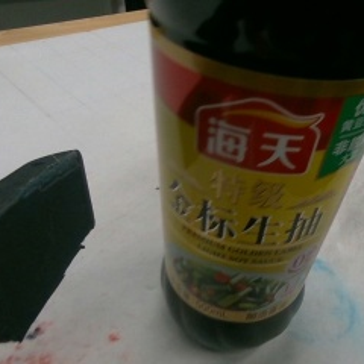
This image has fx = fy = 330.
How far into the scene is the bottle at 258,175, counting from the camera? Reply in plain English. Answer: I'd estimate 0.095 m.
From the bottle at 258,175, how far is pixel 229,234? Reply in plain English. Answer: Estimated: 0.027 m.
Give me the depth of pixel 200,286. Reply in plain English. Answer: I'd say 0.136 m.
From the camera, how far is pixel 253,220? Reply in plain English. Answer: Estimated at 0.107 m.
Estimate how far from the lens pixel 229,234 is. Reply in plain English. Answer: It's about 0.113 m away.
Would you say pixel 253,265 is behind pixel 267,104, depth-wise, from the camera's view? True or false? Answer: true
